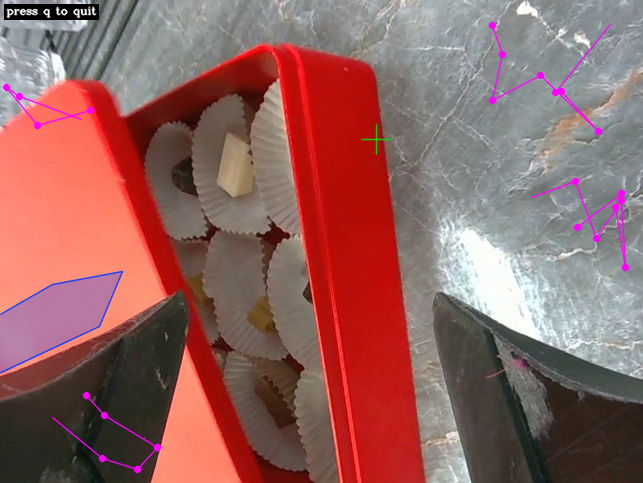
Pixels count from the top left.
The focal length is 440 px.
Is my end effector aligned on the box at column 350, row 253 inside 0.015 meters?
nope
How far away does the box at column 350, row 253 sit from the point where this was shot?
0.196 meters
